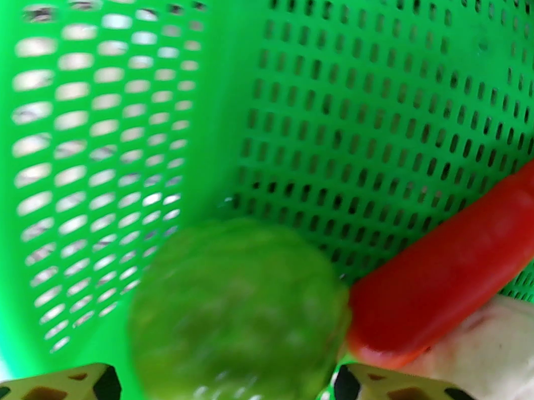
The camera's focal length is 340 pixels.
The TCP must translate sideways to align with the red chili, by 7.6 centimetres to the right.
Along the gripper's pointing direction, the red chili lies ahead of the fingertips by 1.4 centimetres.
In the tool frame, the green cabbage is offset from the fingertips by 0.1 centimetres to the left, 1.6 centimetres up and 0.1 centimetres forward.
